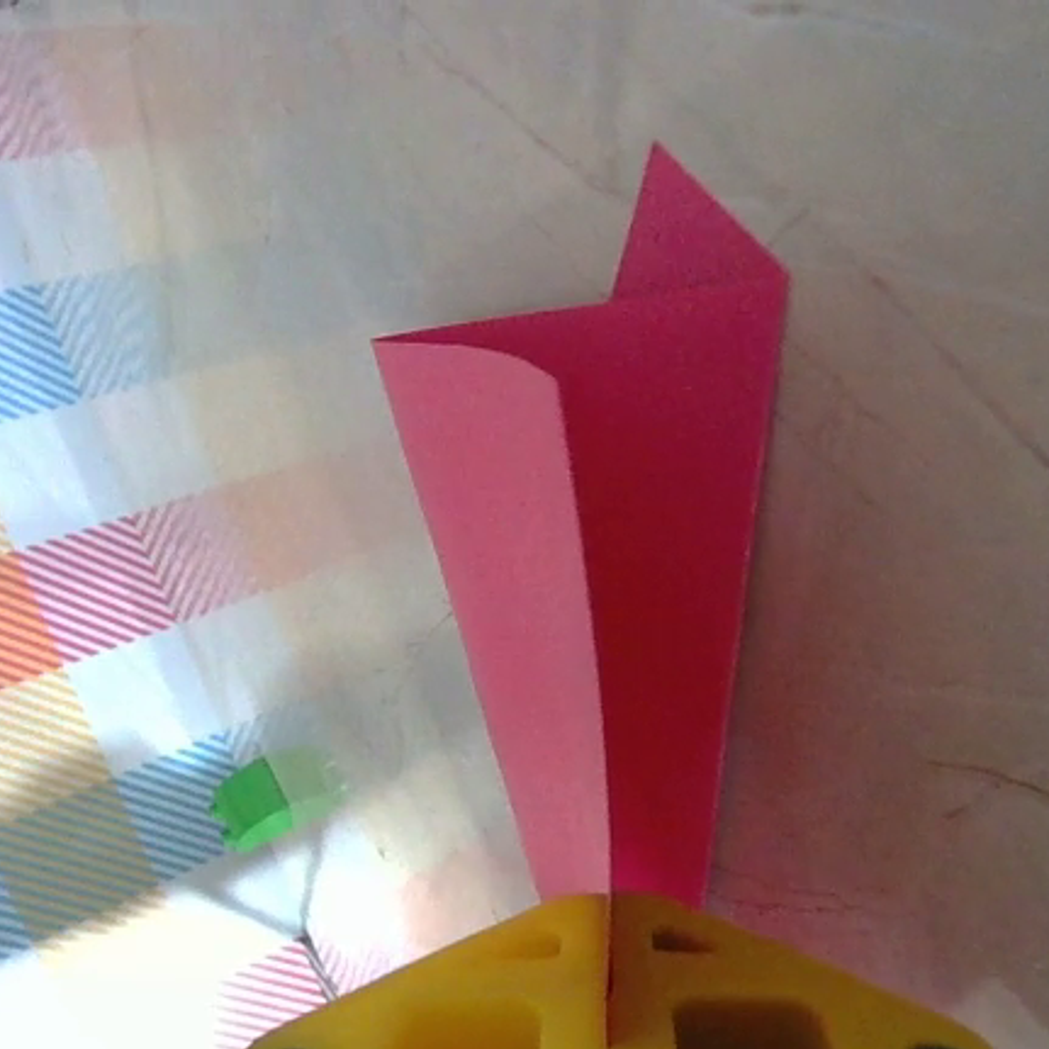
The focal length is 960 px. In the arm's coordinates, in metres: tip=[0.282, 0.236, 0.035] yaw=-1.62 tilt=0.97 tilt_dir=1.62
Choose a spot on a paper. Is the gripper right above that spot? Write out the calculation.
Paper: at (585, 444)
Spot straight below the gripper: (795, 839)
Error right in the image ≈ -0.014 m
Error up in the image ≈ 0.046 m
Image right, in the arm's axes = (cos(yaw), sin(yaw)) = (cos(-1.62), sin(-1.62)) = (-0.049, -0.999)
Image up, in the arm's axes = (-sin(yaw), cos(yaw)) = (0.999, -0.049)
Move = error right · image right + error up · image up = -0.014 · (-0.049, -0.999) + 0.046 · (0.999, -0.049) = (0.047, 0.012) m
Target = tip + move = (0.282, 0.236) + (0.047, 0.012) = (0.329, 0.248) m
Length of the move = √(0.047² + 0.012²) = 0.049 m
Lined up (within 0.02 m)? 0.049 ≥ 0.02, so no
